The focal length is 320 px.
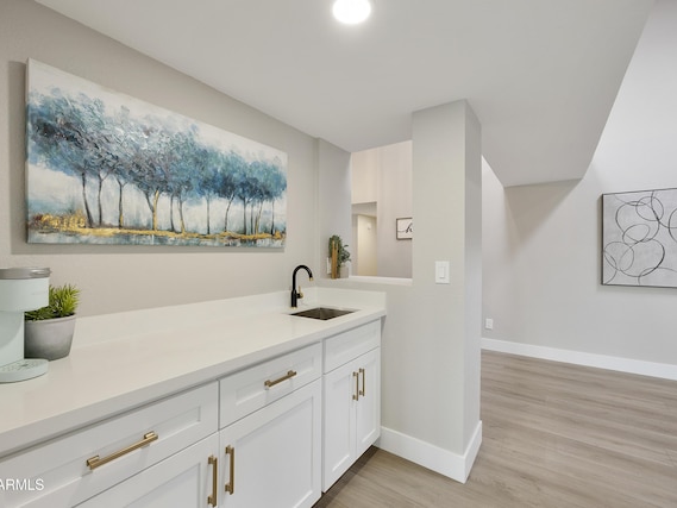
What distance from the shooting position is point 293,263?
234 cm

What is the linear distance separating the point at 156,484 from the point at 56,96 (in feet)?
4.61

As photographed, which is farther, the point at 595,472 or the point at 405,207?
the point at 405,207

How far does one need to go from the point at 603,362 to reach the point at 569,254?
1.26 meters

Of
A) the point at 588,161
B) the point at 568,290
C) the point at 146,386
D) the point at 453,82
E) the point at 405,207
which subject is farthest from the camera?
the point at 405,207

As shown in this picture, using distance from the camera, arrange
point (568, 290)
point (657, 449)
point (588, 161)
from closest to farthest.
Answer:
point (657, 449) < point (588, 161) < point (568, 290)

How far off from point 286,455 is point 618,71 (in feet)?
7.83

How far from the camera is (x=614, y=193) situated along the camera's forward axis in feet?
11.6

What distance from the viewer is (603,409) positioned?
2661mm

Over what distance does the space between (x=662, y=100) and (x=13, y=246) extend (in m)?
5.28

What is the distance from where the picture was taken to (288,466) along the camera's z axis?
1379 mm

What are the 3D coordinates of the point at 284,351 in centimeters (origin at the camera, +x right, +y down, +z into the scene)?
(-23, 41, 136)

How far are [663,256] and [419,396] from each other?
126 inches

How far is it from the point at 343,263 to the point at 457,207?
1.07 metres

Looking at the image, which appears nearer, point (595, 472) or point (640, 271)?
point (595, 472)

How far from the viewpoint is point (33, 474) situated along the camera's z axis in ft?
2.35

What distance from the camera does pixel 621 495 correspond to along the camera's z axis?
5.65 feet

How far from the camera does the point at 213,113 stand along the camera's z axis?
70.8 inches

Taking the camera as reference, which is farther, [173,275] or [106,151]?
[173,275]

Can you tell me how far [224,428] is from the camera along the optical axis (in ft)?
3.70

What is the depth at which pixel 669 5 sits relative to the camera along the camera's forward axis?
3.45 m

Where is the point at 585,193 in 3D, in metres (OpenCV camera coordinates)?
(2.88, -0.71, 3.71)

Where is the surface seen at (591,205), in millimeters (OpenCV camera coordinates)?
(2921, -564, 3675)
